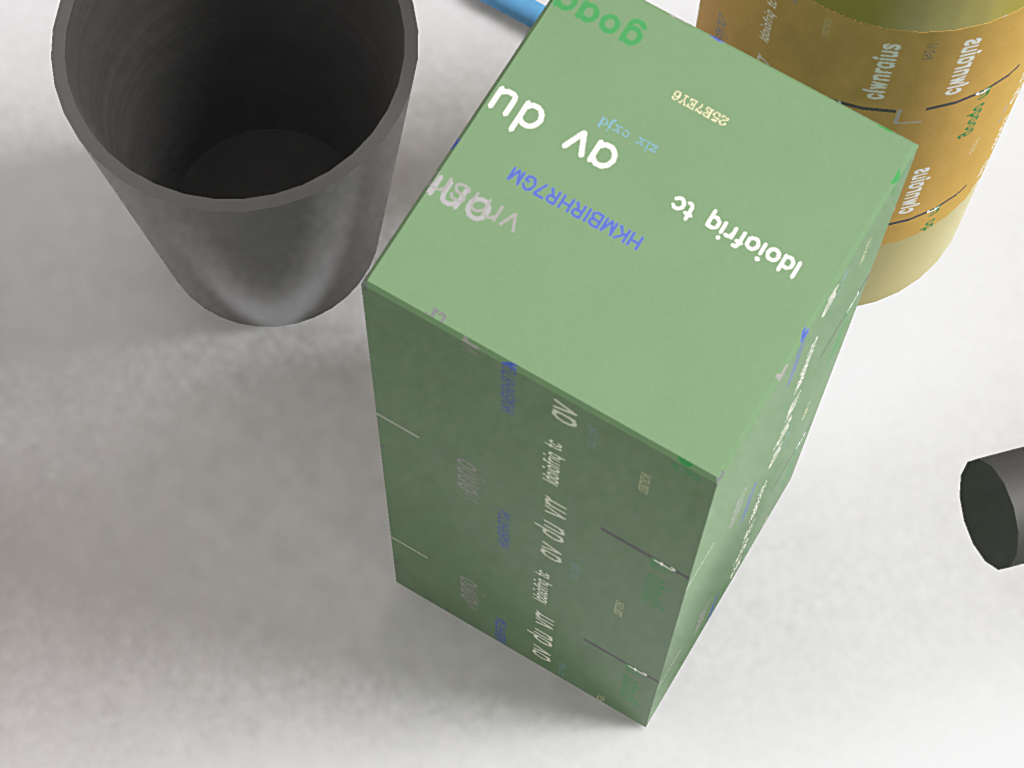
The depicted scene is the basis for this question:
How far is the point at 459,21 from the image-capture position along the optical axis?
666mm

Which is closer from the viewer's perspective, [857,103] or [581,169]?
[581,169]

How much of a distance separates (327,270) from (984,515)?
18.8cm

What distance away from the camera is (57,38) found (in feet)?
1.81

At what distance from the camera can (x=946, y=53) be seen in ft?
1.67

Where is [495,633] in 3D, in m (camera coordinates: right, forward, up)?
(-0.004, 0.603, -0.060)

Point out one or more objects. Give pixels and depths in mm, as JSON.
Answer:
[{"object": "box", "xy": [616, 336], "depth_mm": 428}]

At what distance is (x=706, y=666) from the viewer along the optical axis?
0.61 m

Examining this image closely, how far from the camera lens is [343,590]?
0.61 m

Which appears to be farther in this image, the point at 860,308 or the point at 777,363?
the point at 860,308

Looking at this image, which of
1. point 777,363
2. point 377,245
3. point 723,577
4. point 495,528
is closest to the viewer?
point 777,363

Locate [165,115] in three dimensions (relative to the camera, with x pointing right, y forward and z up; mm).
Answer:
(-85, 621, 66)

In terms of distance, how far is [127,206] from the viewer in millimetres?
575

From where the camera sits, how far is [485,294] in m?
0.43

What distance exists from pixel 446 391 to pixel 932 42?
4.97 inches

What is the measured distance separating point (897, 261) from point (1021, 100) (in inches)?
2.87

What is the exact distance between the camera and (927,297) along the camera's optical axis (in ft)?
2.10

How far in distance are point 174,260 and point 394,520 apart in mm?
87
